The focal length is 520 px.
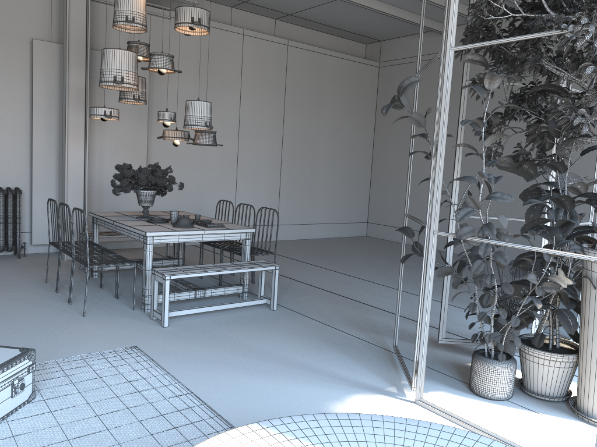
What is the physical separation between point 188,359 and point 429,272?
6.27 ft

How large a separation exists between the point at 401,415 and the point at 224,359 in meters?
1.41

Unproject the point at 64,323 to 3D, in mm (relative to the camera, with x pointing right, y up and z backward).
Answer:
(-2050, -881, -4527)

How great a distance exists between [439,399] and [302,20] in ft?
27.6

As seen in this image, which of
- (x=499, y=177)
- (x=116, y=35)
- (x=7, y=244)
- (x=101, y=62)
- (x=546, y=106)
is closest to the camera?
(x=499, y=177)

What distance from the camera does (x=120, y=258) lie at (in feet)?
17.1

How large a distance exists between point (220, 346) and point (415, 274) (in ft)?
13.9

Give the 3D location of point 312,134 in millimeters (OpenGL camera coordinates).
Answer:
(289, 1811, -10465)

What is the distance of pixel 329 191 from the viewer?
35.9ft

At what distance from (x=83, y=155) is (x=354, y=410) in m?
5.60

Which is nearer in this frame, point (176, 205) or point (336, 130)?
point (176, 205)

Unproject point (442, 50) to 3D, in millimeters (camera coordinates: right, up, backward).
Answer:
(884, 1064, -3181)

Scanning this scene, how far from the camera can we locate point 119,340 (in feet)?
13.8

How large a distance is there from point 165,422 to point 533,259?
101 inches

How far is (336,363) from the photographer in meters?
3.99

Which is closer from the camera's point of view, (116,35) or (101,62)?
(101,62)

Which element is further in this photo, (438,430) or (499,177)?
(499,177)

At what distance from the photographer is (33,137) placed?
23.6 ft

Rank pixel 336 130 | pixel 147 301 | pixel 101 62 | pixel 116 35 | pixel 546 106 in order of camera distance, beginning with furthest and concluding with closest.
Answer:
1. pixel 336 130
2. pixel 116 35
3. pixel 101 62
4. pixel 147 301
5. pixel 546 106

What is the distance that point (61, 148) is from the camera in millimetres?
7427

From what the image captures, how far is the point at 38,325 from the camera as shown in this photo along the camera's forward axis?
14.6ft

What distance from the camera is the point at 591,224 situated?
475cm

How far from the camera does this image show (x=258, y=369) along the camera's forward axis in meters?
3.78
